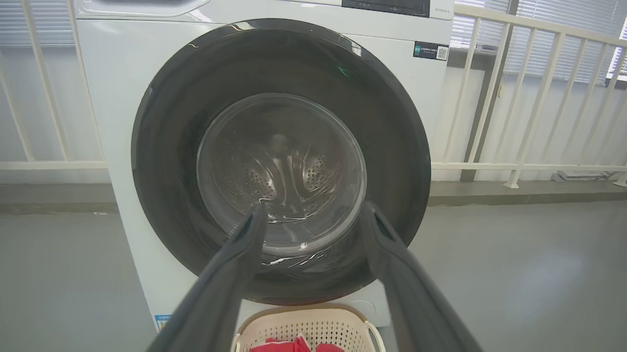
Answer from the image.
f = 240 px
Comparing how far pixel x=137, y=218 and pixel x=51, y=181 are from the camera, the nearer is pixel x=137, y=218.
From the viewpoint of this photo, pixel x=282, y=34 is 318 mm away.
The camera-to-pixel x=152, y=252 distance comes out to 476 mm.
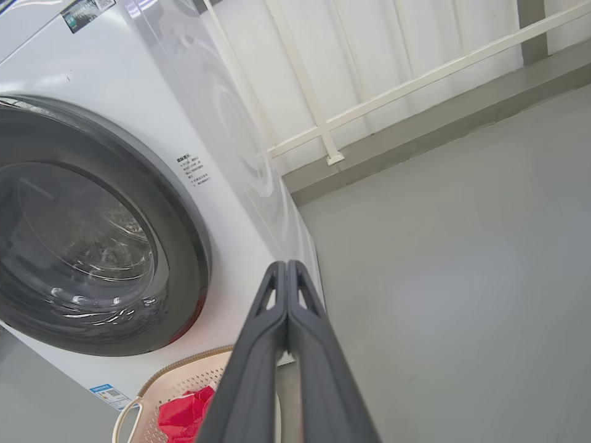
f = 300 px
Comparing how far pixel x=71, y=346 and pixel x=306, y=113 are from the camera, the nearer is pixel x=71, y=346.
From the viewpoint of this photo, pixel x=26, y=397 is 1035 mm away.
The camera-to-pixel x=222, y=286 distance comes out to 536 mm.
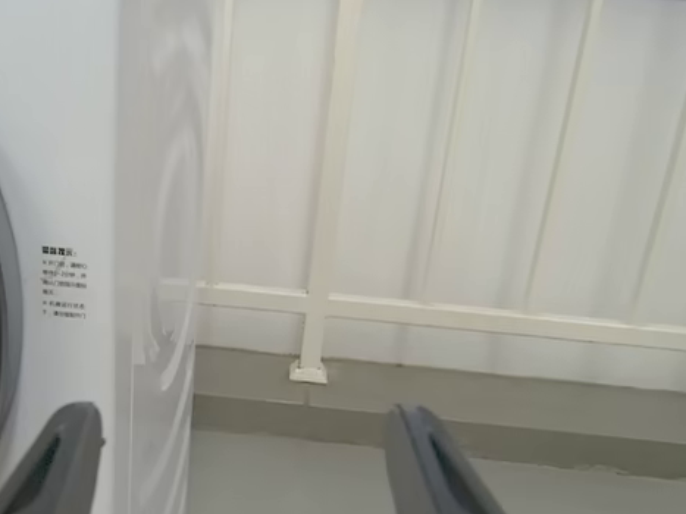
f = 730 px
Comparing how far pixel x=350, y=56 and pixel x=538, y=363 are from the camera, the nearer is pixel x=350, y=56.
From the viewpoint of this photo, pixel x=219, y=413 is 1322 mm away.
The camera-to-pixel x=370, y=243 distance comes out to 1525 mm.
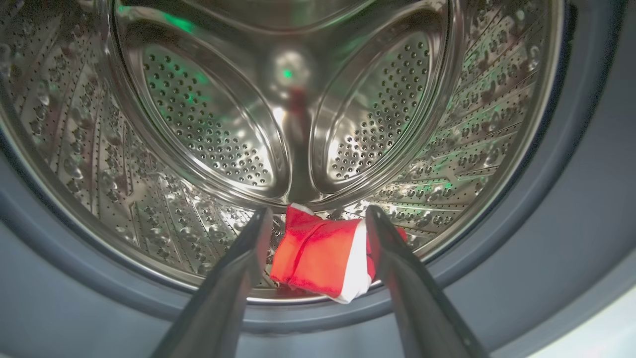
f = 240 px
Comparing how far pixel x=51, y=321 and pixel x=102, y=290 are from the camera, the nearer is pixel x=51, y=321.
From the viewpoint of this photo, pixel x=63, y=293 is 164 mm away.
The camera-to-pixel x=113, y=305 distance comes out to 178 mm.
